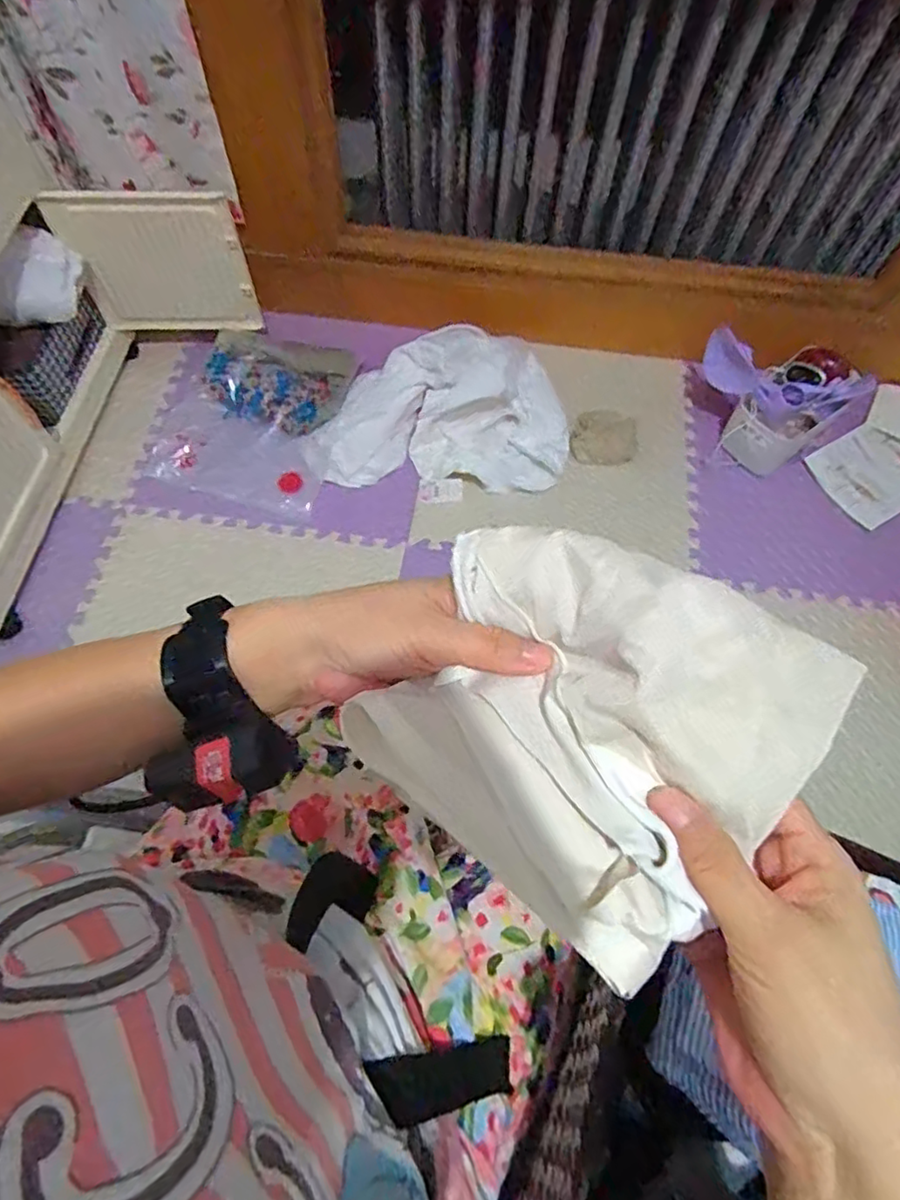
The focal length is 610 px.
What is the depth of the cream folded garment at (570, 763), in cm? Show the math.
Edge pixels: (450, 551), (803, 790)
Physical span ~ 17.8 cm
Span in the image = sqrt((803 - 450)**2 + (790 - 551)**2) = 426 px
Depth = focal length * physical span / span in the image = 610 * 17.8 / 426 = 25.5 cm
